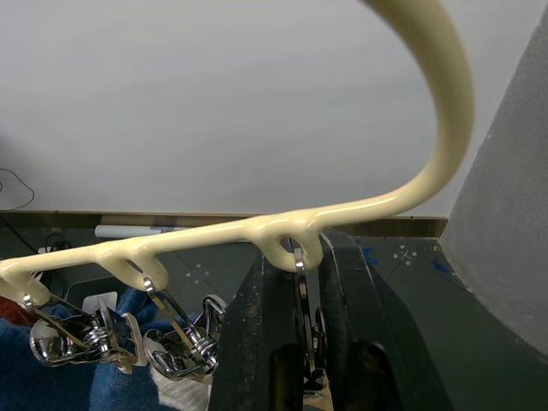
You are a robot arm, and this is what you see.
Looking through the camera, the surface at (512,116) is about 75 cm away.
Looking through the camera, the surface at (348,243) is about 8 cm away.
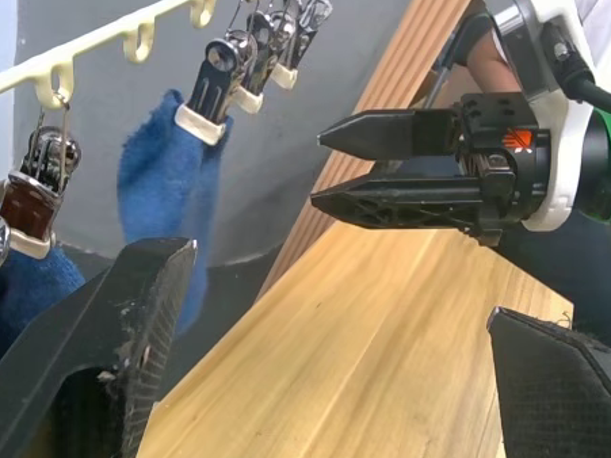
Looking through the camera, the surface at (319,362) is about 39 cm away.
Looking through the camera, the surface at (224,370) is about 37 cm away.
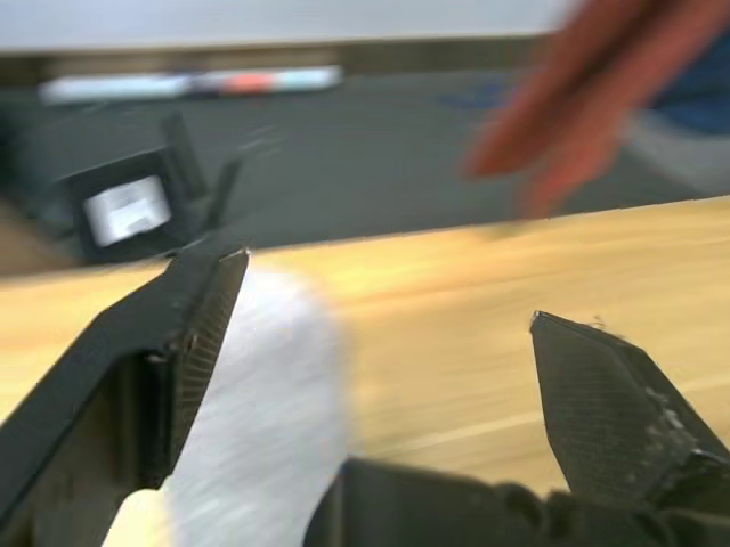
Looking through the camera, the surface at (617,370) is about 8 cm away.
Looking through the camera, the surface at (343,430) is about 18 cm away.
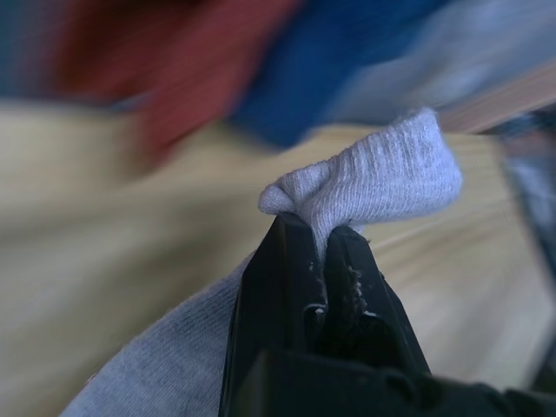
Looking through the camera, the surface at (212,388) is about 8 cm away.
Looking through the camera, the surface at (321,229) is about 8 cm away.
